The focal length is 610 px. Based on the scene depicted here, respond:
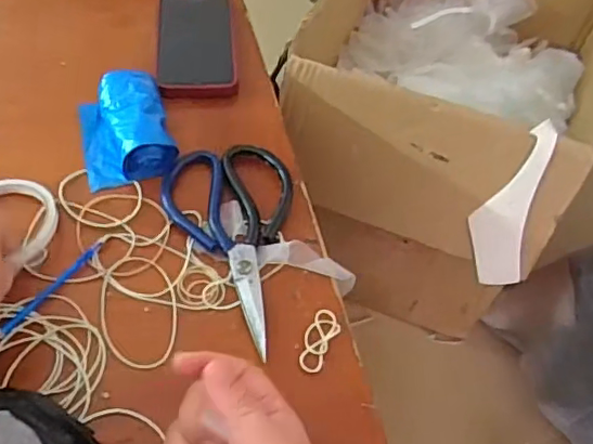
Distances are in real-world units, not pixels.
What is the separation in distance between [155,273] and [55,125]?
20.0 cm

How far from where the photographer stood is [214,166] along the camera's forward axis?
516 mm

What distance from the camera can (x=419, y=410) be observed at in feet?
2.947

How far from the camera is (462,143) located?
614 millimetres

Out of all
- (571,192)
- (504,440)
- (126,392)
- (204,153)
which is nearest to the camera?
(126,392)

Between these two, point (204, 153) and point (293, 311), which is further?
point (204, 153)

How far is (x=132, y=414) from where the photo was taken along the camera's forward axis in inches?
15.33

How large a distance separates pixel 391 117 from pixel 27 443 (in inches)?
17.36

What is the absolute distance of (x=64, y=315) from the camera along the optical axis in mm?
428

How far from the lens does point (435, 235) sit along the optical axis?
665 mm

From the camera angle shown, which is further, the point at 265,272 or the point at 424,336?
the point at 424,336

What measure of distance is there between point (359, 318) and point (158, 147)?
1.671 ft

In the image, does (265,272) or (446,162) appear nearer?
(265,272)

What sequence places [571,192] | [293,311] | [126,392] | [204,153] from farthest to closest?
1. [571,192]
2. [204,153]
3. [293,311]
4. [126,392]

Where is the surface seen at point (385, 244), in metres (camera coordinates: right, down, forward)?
(0.118, 0.030, 0.819)

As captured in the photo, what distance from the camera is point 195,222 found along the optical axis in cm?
48.6

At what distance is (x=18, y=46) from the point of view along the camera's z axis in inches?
23.51

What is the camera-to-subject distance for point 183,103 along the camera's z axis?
57.2 cm

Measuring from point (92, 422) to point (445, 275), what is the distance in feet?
1.795

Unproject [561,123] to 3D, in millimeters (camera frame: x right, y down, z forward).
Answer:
(350, -130, 824)

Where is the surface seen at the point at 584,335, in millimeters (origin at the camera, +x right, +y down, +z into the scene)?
(326, 128, 706)

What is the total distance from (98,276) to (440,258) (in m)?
0.481

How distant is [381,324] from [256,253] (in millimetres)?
499
